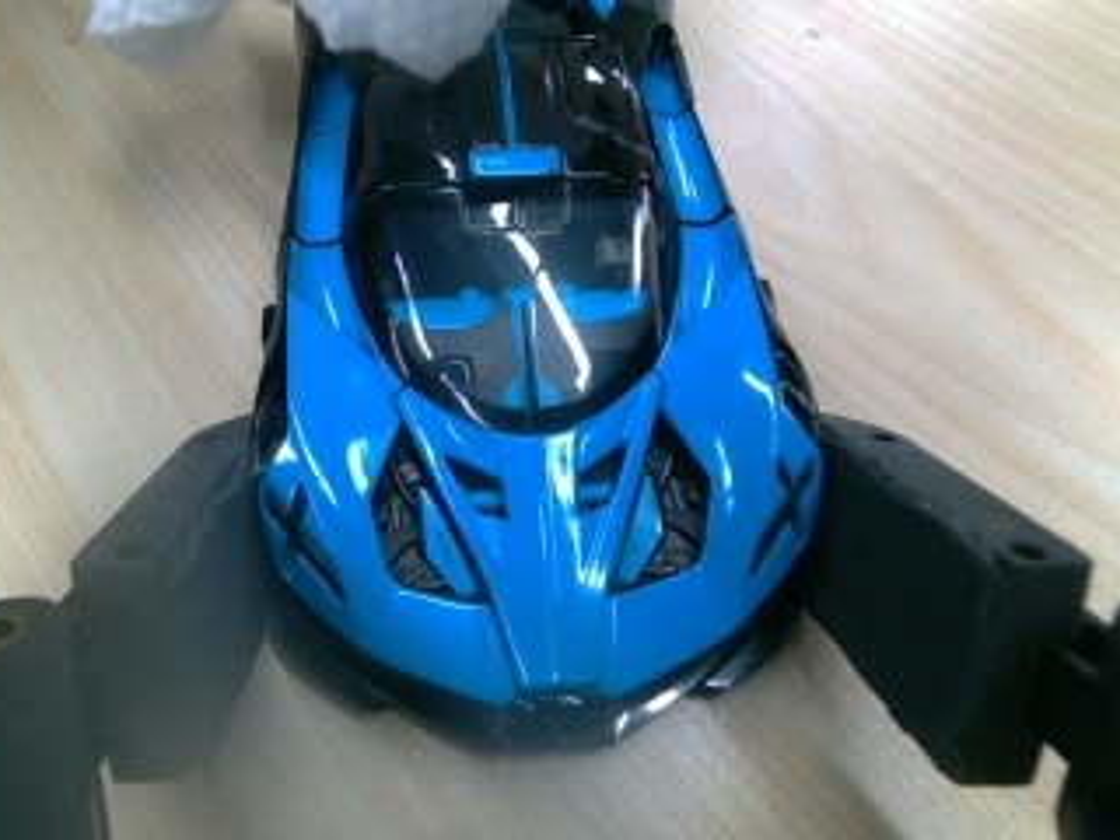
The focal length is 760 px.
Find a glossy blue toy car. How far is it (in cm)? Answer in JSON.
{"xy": [537, 453], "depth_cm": 7.8}
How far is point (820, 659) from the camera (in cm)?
9.8
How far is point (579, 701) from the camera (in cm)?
7.1
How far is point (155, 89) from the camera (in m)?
0.16
